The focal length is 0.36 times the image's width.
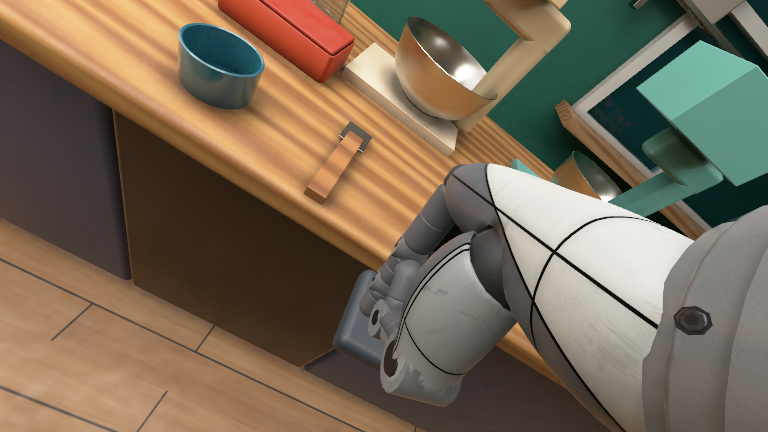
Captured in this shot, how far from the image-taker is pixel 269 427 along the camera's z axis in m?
0.970

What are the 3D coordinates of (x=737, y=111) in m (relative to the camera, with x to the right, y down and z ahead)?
(0.620, -0.183, 0.516)

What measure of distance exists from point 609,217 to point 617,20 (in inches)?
98.21

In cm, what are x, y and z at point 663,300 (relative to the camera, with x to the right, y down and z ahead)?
(4.5, 1.4, 4.7)

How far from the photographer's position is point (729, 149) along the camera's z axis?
0.557m

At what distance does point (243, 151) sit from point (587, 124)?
2423 mm

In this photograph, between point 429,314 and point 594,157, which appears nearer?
point 429,314

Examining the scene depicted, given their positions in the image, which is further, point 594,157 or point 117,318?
point 594,157

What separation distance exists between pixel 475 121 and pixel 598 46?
1.834 meters

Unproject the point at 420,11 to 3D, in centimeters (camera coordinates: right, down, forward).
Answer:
(24.9, -139.3, 200.7)

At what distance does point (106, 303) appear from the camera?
91.9cm

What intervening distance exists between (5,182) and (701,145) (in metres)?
1.547

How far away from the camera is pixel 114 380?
841 mm

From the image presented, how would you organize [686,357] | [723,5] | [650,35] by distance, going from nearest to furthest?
[686,357], [723,5], [650,35]

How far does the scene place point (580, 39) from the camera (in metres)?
1.888

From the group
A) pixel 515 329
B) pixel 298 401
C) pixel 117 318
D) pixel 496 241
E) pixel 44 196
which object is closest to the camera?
pixel 496 241

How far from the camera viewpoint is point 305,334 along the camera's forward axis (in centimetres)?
87.0

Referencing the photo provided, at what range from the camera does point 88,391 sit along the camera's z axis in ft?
2.637

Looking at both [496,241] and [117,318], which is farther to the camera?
[117,318]

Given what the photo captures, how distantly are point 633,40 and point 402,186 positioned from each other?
7.346 ft

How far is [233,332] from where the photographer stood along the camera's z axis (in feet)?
3.355

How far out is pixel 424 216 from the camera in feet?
0.490

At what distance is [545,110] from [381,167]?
7.182ft
